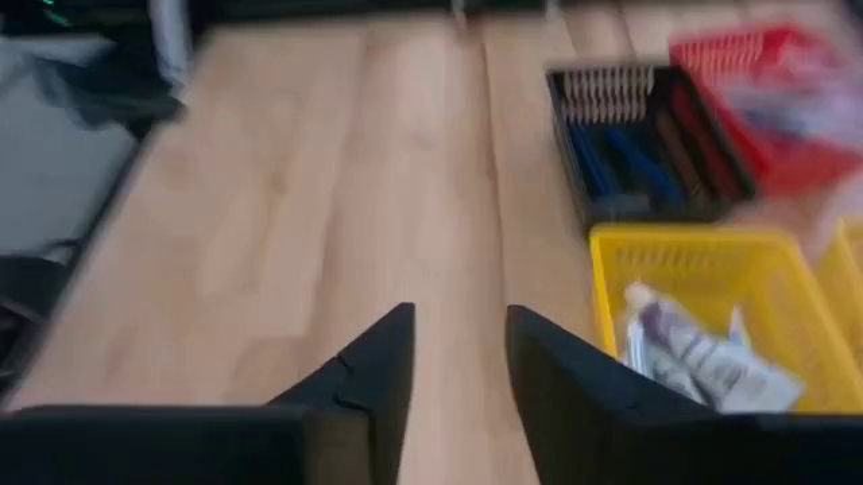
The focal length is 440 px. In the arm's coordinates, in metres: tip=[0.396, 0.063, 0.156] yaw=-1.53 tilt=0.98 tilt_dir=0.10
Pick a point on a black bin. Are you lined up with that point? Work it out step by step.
Black bin: pixel (645, 146)
Going straight down, the gripper lands at: (472, 451)
Error right in the picture ≈ 0.156 m
Error up in the picture ≈ 0.232 m
Picture right, in the arm's axes = (cos(yaw), sin(yaw)) = (cos(-1.53), sin(-1.53)) = (0.041, -0.999)
Picture up, in the arm's axes = (-sin(yaw), cos(yaw)) = (0.999, 0.041)
Move = error right · picture right + error up · picture up = 0.156 · (0.041, -0.999) + 0.232 · (0.999, 0.041) = (0.238, -0.146) m
New position = tip + move = (0.396, 0.063) + (0.238, -0.146) = (0.634, -0.083) m
Length of the move = √(0.238² + (-0.146)²) = 0.279 m
Lined up (within 0.02 m)? 0.279 ≥ 0.02, so no
